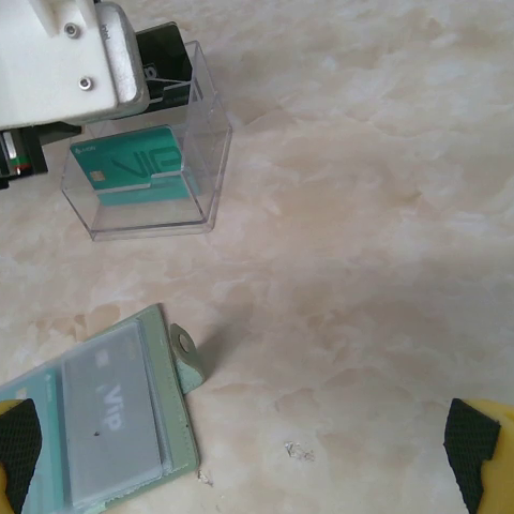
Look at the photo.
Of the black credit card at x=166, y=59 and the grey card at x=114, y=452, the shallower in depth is the grey card.
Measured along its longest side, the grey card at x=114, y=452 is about nine centimetres.
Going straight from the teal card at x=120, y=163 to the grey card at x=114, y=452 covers nineteen centimetres.
